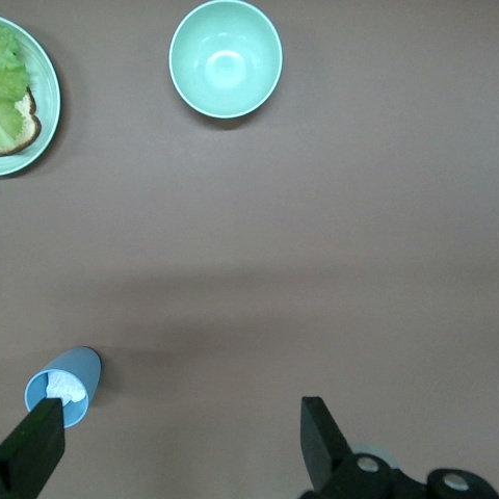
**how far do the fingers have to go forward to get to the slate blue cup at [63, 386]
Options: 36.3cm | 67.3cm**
36.3cm

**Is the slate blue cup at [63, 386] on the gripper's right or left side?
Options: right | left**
left

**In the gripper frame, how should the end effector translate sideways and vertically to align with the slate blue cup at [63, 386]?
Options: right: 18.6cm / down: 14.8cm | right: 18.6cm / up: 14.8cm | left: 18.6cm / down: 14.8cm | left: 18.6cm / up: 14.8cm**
left: 18.6cm / down: 14.8cm

